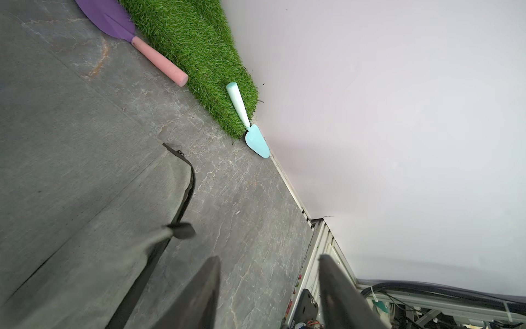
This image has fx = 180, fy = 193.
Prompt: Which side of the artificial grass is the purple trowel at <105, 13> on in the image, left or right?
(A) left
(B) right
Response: (A)

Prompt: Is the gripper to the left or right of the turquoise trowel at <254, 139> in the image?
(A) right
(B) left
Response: (A)

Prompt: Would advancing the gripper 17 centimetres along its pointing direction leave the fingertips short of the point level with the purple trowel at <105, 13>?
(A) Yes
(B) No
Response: (A)

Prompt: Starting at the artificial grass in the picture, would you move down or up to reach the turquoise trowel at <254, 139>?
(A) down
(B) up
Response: (A)

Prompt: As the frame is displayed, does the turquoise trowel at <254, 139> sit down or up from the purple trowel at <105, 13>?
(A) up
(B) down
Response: (B)

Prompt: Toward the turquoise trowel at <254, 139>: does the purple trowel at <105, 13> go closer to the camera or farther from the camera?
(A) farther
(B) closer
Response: (A)

